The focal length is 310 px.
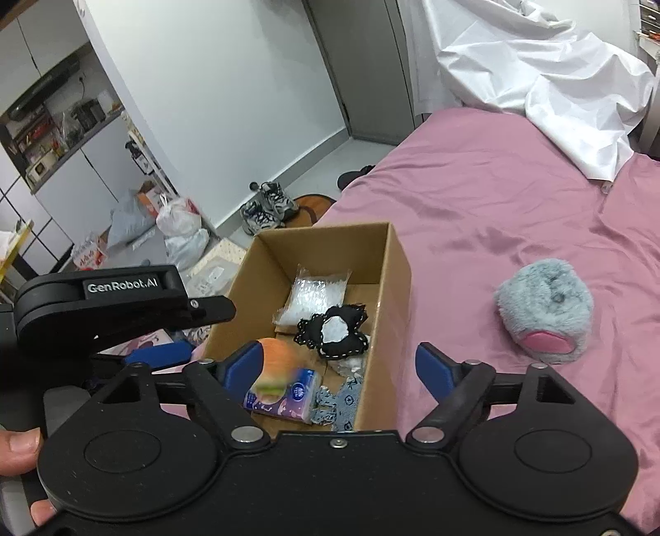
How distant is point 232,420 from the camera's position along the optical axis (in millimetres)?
60

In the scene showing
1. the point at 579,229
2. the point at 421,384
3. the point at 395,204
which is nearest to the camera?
the point at 421,384

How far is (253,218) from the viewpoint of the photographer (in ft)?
3.739

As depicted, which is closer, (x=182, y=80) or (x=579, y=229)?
(x=579, y=229)

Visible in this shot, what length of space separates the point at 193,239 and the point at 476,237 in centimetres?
114.6

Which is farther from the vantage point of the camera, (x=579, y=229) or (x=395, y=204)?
(x=395, y=204)

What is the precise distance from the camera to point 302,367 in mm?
298

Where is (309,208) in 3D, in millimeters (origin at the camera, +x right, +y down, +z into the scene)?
(-117, -253, 1223)

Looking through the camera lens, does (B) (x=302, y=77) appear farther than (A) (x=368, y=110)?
No

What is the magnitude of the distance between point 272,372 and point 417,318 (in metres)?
0.148

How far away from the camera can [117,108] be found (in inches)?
59.64

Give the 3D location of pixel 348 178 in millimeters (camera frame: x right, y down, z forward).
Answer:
(41, -378, 1216)

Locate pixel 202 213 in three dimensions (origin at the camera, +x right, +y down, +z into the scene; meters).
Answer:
(-0.576, -0.246, 1.206)

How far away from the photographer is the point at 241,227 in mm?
1283

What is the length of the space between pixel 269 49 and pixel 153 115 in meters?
0.563

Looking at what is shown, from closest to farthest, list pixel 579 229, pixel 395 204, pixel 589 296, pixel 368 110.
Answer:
pixel 589 296, pixel 579 229, pixel 395 204, pixel 368 110

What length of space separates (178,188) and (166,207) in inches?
5.92

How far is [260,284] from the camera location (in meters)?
0.316

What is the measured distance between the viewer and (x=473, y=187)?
15.07 inches

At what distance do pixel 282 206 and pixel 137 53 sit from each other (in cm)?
84.9

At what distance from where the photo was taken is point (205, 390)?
0.072m

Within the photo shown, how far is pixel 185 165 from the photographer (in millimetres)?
1048

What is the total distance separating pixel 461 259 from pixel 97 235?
2336mm
